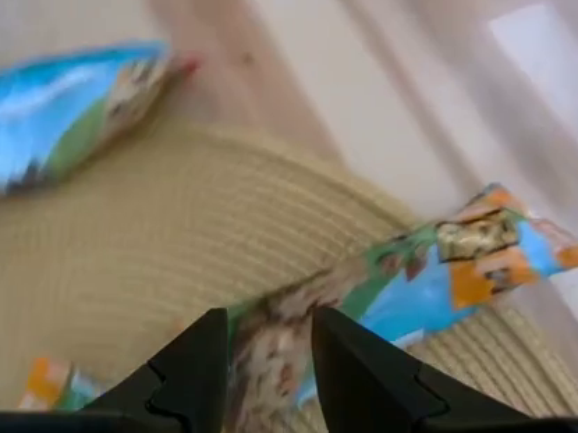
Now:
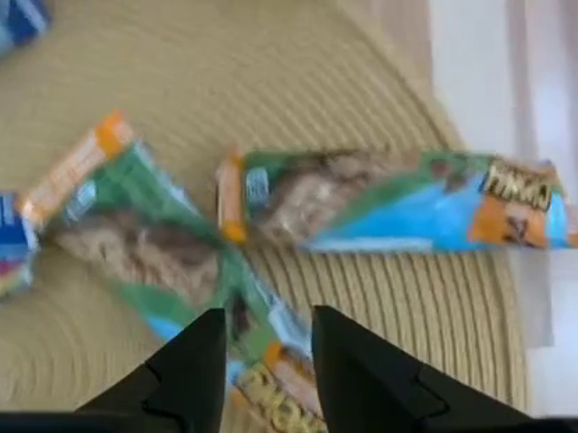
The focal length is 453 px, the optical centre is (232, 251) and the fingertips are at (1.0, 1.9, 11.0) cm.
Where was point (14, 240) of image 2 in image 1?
out of view
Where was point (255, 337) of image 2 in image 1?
out of view
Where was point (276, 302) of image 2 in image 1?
out of view
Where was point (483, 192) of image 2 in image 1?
[446, 261]
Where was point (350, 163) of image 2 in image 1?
[298, 298]
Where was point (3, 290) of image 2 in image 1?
out of view
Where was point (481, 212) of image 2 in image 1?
[454, 280]
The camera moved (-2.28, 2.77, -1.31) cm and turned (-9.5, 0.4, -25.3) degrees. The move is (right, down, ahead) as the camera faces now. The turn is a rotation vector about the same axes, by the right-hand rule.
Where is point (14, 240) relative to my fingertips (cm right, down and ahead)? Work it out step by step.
Match in image 1: out of view, so can't triangulate
Depth by eye ≈ 13.8 cm
Right of the camera = (x − centre x) × depth / focal length = (14 − 232) × 13.8 / 453 = -6.6 cm
Down from the camera = (y − centre y) × depth / focal length = (240 − 251) × 13.8 / 453 = -0.3 cm
Offset = (right, down, depth) − fingertips = (-6.6, -0.3, 13.8) − (1.0, 1.9, 11.0) = (-7.6, -2.2, 2.8) cm
Between the fingers? no
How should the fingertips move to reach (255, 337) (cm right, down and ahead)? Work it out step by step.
Match in image 1: out of view, so can't triangulate
Depth by eye ≈ 14.8 cm
Right of the camera = (x − centre x) × depth / focal length = (255 − 232) × 14.8 / 453 = 0.8 cm
Down from the camera = (y − centre y) × depth / focal length = (337 − 251) × 14.8 / 453 = 2.8 cm
Offset = (right, down, depth) − fingertips = (0.8, 2.8, 14.8) − (1.0, 1.9, 11.0) = (-0.2, 0.9, 3.8) cm
Between the fingers? no
